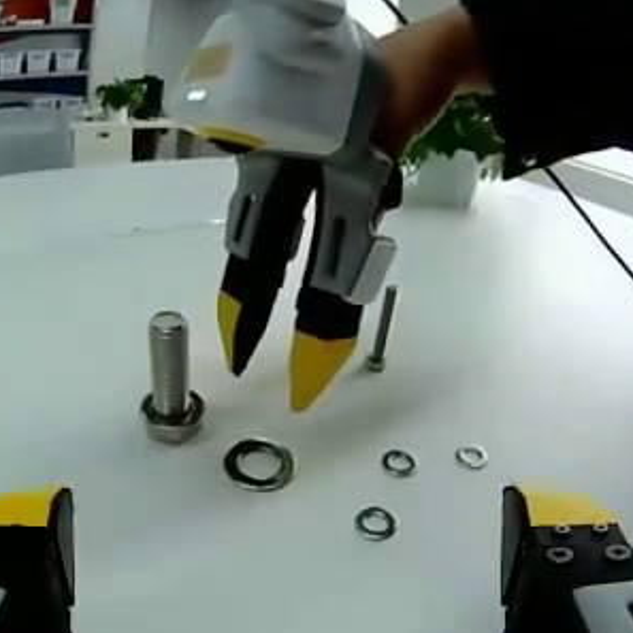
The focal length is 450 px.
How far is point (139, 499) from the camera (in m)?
0.19
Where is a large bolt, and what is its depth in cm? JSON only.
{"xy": [171, 410], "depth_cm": 22.6}
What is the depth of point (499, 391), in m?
0.30
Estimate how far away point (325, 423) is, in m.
0.26
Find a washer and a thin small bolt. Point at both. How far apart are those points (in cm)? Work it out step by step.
Washer: at (252, 446), depth ≈ 23.1 cm
Thin small bolt: at (374, 361), depth ≈ 31.2 cm
Difference across the image ≈ 8.9 cm
Depth difference = 31.2 - 23.1 = 8.1 cm
Distance = √(difference across the image² + depth difference²) = √(8.9² + 8.1²) = 12.0 cm
